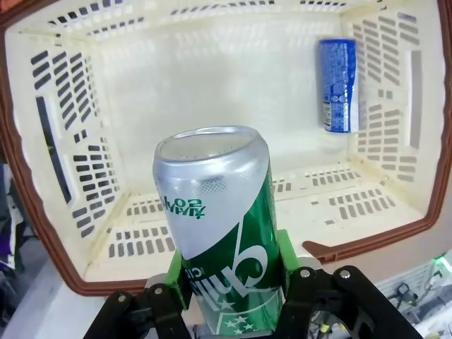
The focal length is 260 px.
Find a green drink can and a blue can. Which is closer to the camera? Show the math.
Green drink can: at (212, 173), depth ~ 8.8 cm
Blue can: at (337, 52), depth ~ 28.6 cm
Depths: 8.8 < 28.6
Closer to the camera: green drink can
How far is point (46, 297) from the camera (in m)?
1.100
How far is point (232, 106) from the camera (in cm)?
35.3
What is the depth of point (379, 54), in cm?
25.6
